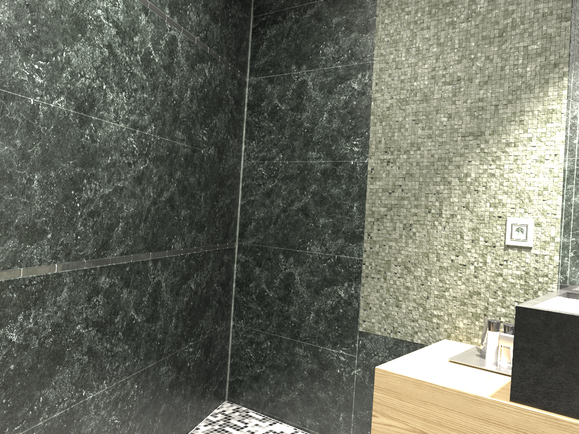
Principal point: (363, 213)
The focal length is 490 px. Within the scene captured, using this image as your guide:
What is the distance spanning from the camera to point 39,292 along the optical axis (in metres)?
1.67

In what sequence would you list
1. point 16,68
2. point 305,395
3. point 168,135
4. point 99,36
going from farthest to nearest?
1. point 305,395
2. point 168,135
3. point 99,36
4. point 16,68

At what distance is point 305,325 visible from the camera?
2987 millimetres

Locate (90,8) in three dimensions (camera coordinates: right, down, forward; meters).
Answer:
(-1.01, -0.76, 1.83)

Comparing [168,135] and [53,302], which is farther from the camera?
[168,135]

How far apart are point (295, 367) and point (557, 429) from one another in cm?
181

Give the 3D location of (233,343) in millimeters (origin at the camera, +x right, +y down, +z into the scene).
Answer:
(-882, 883, 3338)

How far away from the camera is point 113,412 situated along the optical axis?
2.12 meters

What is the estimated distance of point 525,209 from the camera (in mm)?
2271

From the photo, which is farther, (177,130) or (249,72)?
(249,72)

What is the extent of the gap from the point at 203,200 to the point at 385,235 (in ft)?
3.50

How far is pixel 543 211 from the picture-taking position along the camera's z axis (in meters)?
2.22

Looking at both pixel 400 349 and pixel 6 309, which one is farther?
pixel 400 349

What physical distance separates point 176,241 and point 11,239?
1025 millimetres

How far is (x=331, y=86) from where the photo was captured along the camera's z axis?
295cm

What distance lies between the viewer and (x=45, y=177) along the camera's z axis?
1.67 m

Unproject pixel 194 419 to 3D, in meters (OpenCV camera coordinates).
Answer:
(-0.99, 1.21, 2.89)

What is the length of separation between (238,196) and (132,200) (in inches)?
47.3

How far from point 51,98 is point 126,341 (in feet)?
3.56

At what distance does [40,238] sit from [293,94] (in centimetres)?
180

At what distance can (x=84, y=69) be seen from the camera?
1.82 meters

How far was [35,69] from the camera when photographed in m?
1.60

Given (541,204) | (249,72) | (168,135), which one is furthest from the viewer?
(249,72)
